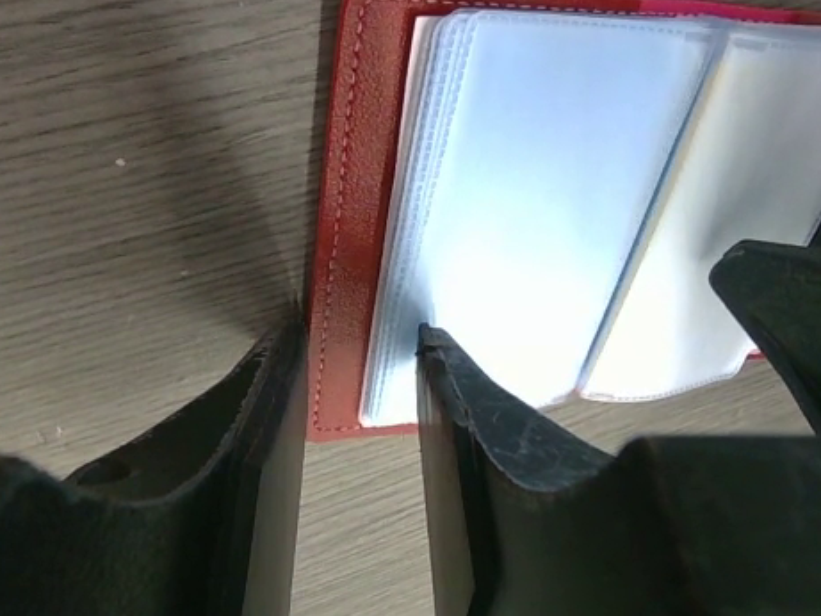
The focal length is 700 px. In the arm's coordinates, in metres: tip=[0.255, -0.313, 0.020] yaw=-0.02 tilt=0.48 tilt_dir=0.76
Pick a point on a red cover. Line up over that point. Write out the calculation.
Red cover: pixel (382, 6)
Going straight down, the gripper lands at: (357, 326)
Offset right in the image ≈ 0.005 m
Offset up in the image ≈ 0.067 m
Image right, in the arm's axes = (cos(yaw), sin(yaw)) = (cos(-0.02), sin(-0.02)) = (1.000, -0.020)
Image up, in the arm's axes = (-sin(yaw), cos(yaw)) = (0.020, 1.000)
Move = offset right · image right + offset up · image up = 0.005 · (1.000, -0.020) + 0.067 · (0.020, 1.000) = (0.006, 0.067) m
Goal = tip + move = (0.255, -0.313) + (0.006, 0.067) = (0.261, -0.246) m
Distance to move = √(0.006² + 0.067²) = 0.067 m
Lined up already (within 0.02 m)? 0.067 ≥ 0.02, so no
